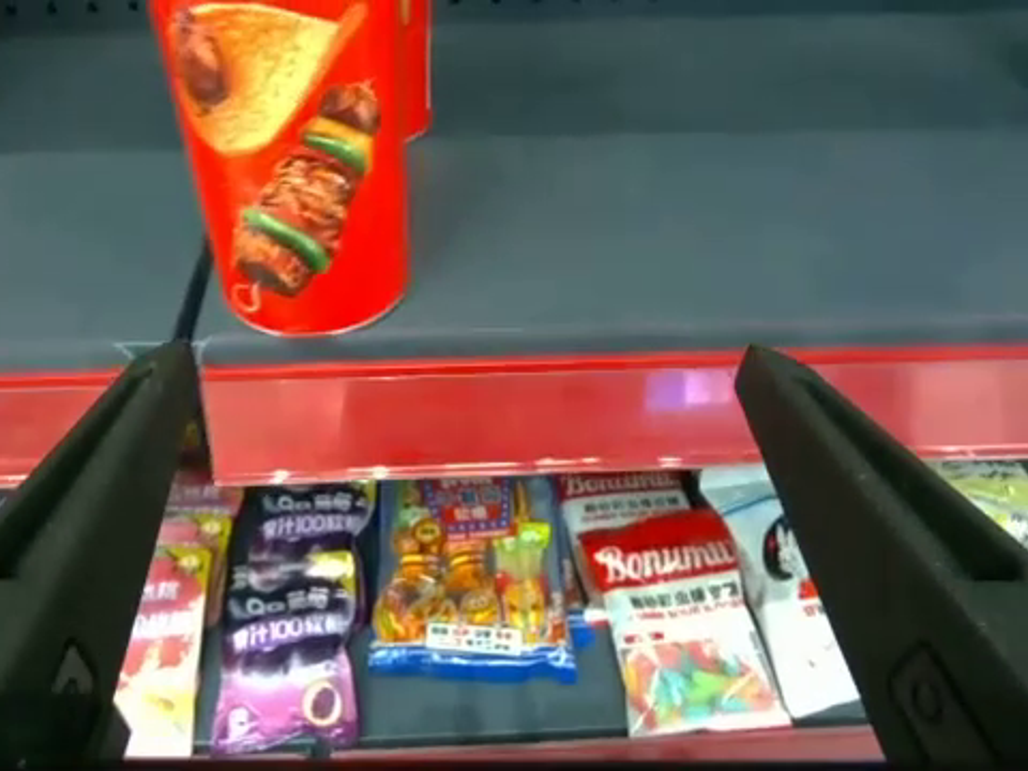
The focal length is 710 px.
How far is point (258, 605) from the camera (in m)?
0.588
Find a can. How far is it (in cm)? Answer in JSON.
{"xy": [283, 65], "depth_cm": 17.1}
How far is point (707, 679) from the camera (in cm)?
54.2
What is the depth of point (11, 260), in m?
0.265
